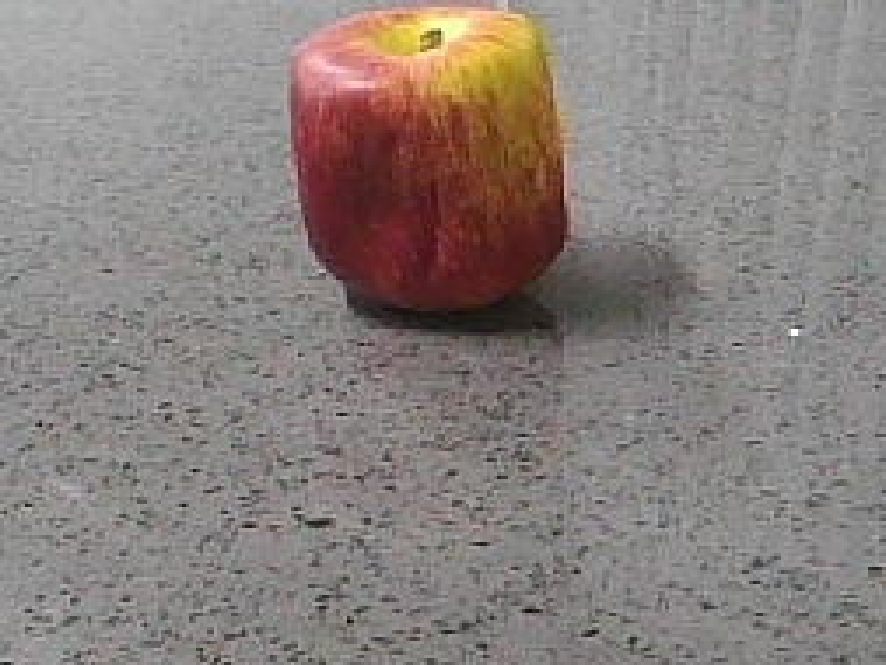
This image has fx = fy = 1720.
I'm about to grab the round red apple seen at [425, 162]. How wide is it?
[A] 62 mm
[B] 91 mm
[A]
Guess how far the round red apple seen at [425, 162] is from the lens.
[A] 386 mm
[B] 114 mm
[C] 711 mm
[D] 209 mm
[A]
